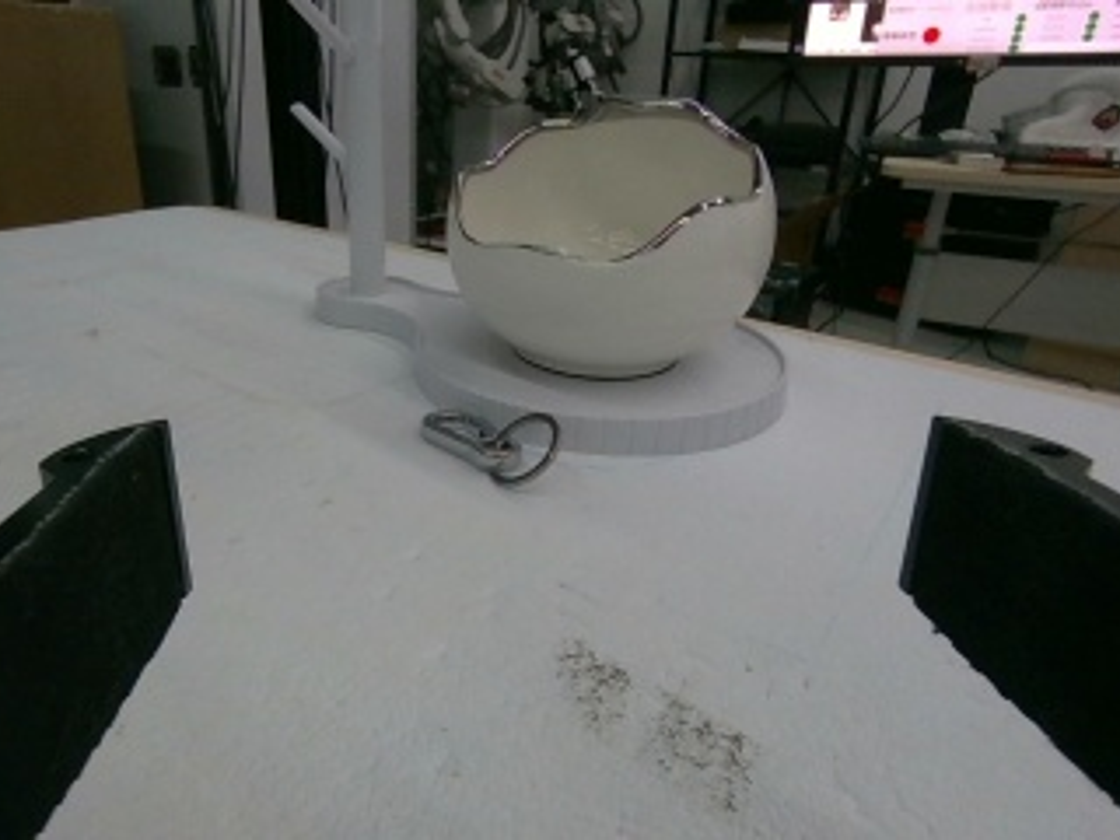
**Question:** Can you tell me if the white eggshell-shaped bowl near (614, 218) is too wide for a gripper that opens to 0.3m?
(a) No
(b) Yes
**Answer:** (a)

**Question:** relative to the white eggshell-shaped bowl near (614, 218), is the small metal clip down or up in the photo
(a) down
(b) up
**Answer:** (a)

